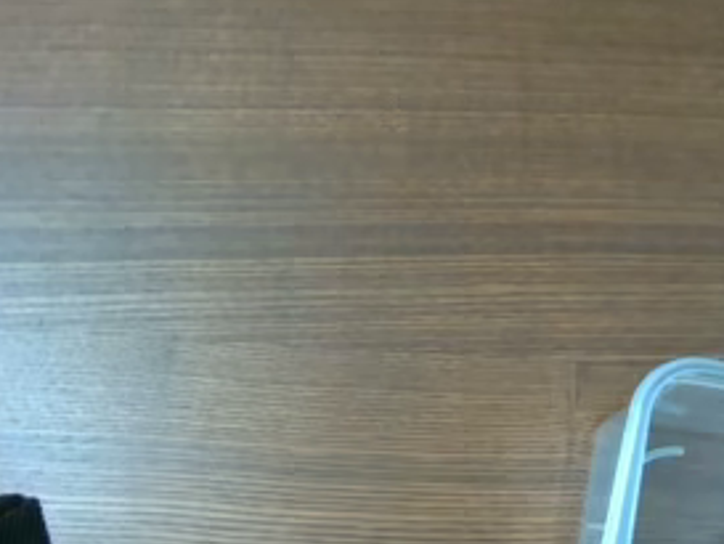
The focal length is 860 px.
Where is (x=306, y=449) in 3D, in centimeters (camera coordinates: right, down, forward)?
(-2.1, 7.0, 34.9)

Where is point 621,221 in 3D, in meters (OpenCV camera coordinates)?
(0.114, -0.022, 0.367)

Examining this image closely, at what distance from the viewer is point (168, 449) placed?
35.2 centimetres

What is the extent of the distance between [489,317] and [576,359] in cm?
4.0

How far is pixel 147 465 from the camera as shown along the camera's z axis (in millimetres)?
351

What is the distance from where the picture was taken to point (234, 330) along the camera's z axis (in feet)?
1.19

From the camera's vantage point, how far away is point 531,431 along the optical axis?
34.7cm

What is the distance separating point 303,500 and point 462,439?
66 mm

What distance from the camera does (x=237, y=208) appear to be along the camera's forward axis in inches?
14.81

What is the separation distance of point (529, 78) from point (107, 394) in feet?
0.74

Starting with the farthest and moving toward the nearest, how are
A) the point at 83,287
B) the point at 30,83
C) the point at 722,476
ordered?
1. the point at 30,83
2. the point at 83,287
3. the point at 722,476

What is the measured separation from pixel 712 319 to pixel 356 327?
151 millimetres

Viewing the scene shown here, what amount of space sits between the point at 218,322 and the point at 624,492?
0.599ft

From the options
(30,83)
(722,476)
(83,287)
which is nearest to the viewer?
(722,476)

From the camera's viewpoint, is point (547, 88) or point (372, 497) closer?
point (372, 497)

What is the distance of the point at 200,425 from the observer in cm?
35.4

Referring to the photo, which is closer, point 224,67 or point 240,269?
point 240,269

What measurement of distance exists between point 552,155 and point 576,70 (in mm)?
44

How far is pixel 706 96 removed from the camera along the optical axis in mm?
380

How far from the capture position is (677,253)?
1.188 ft

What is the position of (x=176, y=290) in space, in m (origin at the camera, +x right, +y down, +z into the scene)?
(-0.075, 0.007, 0.368)

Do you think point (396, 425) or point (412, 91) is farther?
point (412, 91)

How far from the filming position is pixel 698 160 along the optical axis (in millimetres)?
372
